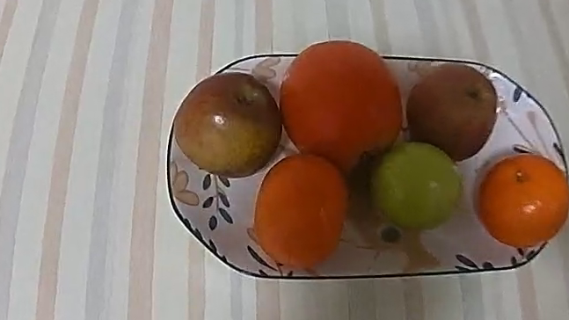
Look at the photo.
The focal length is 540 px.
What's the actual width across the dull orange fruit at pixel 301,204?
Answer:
50 mm.
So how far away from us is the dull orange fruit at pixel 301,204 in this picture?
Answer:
289 mm.
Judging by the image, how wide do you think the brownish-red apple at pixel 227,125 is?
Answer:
61 mm.
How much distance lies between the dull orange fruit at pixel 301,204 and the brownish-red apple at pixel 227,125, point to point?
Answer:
63 mm.
